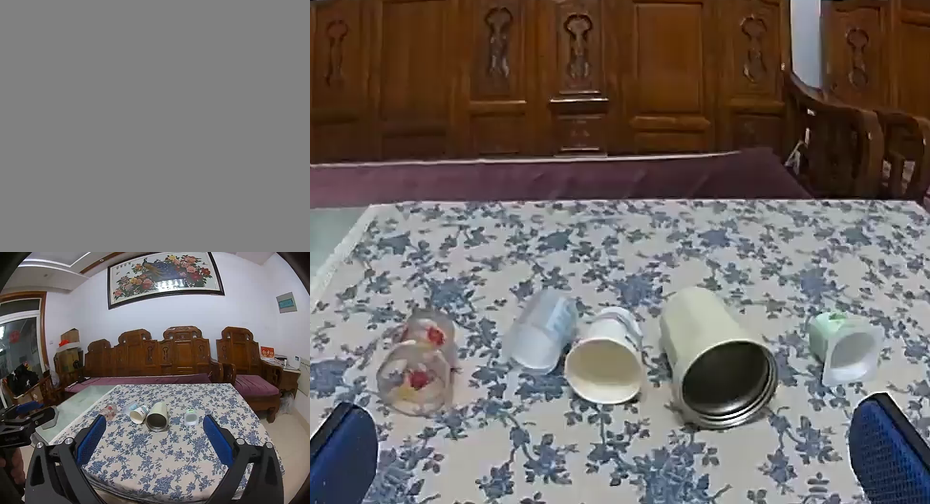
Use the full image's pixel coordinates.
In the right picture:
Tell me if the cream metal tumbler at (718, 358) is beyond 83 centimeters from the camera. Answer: No
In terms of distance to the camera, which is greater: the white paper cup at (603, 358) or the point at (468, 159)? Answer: The point at (468, 159)
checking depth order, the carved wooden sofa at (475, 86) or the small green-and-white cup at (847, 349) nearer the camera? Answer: The small green-and-white cup
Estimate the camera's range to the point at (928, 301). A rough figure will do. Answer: 69 centimeters
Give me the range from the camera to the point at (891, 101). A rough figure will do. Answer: 159 centimeters
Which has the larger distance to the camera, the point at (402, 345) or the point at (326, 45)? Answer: The point at (326, 45)
